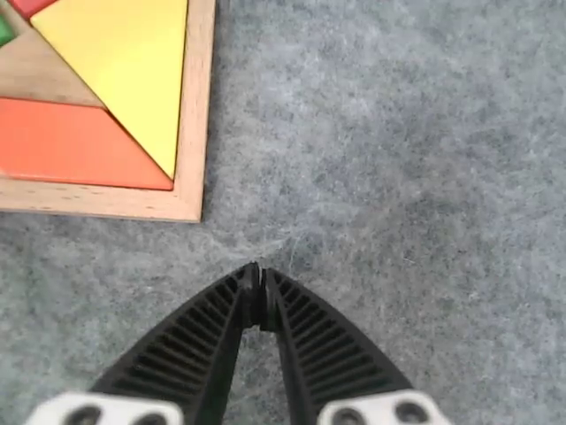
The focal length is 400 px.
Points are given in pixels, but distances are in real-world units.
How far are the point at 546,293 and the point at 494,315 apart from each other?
1.00 inches

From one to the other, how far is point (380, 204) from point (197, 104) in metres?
0.08

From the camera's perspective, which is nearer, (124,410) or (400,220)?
(124,410)

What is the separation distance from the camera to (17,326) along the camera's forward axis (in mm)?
125

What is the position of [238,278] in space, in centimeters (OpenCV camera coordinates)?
(-1.2, 2.1, 12.0)

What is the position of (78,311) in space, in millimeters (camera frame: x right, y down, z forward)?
(-64, 33, 129)

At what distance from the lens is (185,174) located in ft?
0.45

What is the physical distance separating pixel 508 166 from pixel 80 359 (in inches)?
6.78

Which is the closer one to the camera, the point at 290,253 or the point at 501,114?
the point at 290,253

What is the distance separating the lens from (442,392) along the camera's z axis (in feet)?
0.48

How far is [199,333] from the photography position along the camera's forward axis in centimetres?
9.8

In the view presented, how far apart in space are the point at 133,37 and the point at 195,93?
2.8 centimetres

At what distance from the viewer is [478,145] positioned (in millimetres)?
163

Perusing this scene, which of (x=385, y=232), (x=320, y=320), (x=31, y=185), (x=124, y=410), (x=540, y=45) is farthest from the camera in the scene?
(x=540, y=45)

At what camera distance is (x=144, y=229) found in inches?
5.37

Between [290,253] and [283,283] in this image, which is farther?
[290,253]

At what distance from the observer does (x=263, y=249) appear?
14.2cm

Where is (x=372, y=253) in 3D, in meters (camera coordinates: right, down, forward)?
(0.035, 0.017, 0.149)

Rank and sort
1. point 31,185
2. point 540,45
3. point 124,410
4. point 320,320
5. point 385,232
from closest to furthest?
1. point 124,410
2. point 320,320
3. point 31,185
4. point 385,232
5. point 540,45

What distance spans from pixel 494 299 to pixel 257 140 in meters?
0.11

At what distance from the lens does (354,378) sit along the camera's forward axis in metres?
0.08

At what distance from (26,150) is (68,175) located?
15mm

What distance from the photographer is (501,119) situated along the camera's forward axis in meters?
0.17
